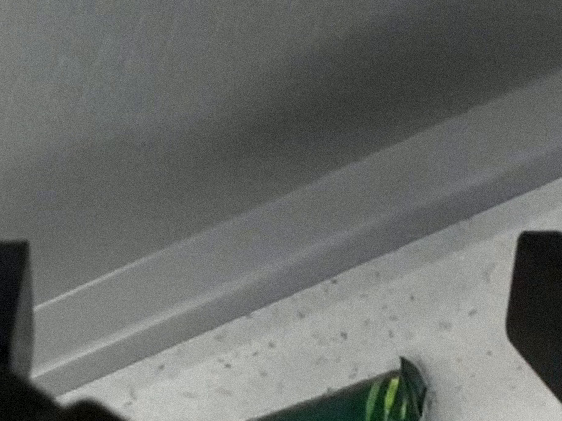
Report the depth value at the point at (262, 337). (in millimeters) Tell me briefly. Depth: 277 mm.
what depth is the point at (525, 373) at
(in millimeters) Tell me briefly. That's 309 mm.
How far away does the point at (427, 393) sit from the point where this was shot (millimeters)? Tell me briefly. It's about 304 mm away.
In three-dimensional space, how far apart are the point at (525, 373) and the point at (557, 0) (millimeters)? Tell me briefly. My estimate is 126 mm.
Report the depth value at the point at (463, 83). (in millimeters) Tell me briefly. That's 244 mm.
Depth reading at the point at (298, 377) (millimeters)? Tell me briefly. Close to 289 mm.
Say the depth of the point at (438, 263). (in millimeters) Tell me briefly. Roughly 277 mm from the viewpoint.
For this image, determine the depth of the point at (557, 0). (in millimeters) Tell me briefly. About 239 mm from the camera.
